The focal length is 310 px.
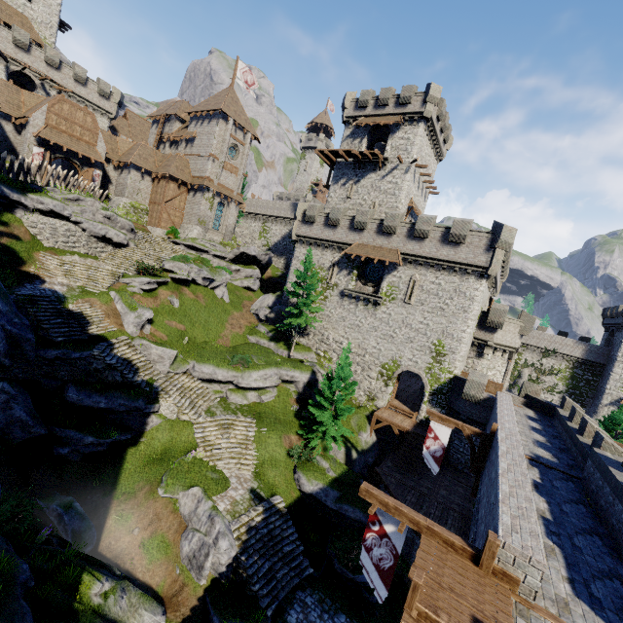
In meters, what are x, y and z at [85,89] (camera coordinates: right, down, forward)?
(-31.06, -30.53, 42.75)

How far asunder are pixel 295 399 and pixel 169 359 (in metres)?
10.6

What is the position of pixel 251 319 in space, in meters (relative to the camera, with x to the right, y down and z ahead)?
(-6.85, 0.95, 35.66)

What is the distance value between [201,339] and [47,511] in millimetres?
15613

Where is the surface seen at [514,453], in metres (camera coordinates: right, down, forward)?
(8.33, 5.82, 12.79)

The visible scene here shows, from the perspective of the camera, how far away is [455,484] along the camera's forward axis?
22797mm

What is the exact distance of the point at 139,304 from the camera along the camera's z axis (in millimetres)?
24703

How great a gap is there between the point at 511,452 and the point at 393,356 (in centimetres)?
1643

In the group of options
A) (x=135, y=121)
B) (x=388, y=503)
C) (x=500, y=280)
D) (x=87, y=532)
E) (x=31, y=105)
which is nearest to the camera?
(x=388, y=503)

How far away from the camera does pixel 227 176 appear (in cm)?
4103

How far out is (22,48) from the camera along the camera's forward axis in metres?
36.8

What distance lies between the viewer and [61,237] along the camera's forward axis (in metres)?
25.9

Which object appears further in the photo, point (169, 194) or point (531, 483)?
point (169, 194)

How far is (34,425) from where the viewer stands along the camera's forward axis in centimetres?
1630

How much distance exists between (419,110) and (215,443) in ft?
124

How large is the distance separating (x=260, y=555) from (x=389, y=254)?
2413 cm

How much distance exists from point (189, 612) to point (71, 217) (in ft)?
94.7

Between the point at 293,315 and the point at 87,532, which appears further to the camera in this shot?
the point at 293,315

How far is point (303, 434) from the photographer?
24.3 m

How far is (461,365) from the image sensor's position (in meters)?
26.9

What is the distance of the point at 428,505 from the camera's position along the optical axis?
19.5 m

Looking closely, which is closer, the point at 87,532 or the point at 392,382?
the point at 87,532

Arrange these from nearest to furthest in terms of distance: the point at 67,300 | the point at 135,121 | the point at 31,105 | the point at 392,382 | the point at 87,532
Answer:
the point at 87,532, the point at 67,300, the point at 392,382, the point at 31,105, the point at 135,121
